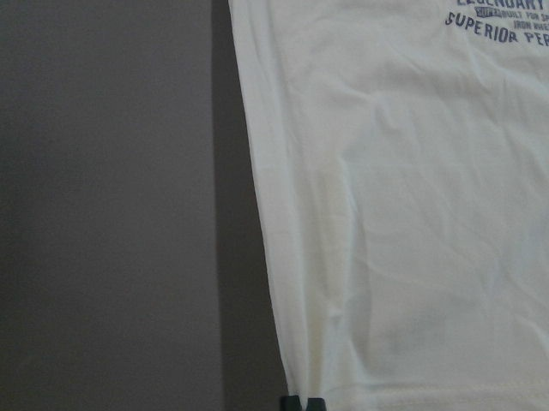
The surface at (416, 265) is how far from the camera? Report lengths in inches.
It's 8.5 inches away.
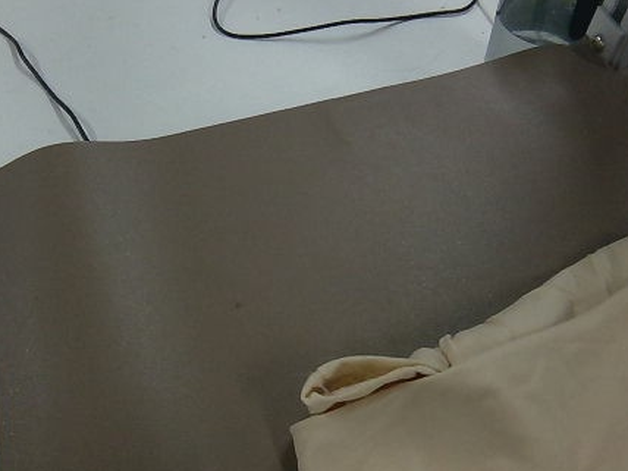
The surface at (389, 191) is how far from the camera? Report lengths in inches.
It's 14.2 inches away.
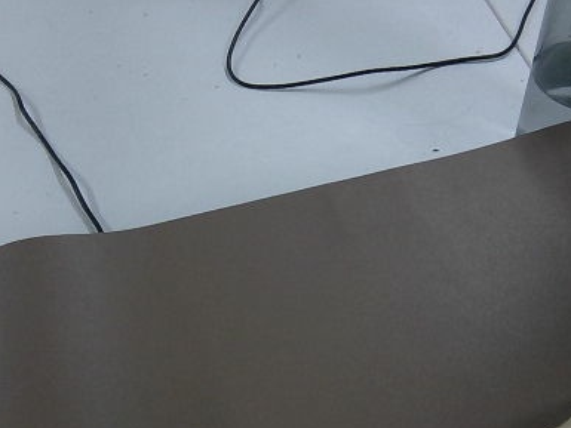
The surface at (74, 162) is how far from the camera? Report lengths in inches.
It's 20.6 inches away.
